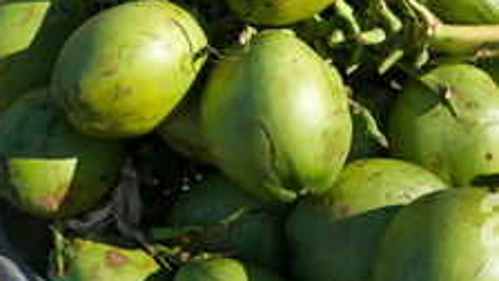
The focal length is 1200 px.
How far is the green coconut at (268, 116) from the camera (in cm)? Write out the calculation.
Endpoints: (278, 29), (278, 203)
True size ≈ 25.0 cm
Size in the image = 203 − 29 = 174 px
Distance = focal length × true size / size in the image = 1200 × 25.0 / 174 = 172.4 cm
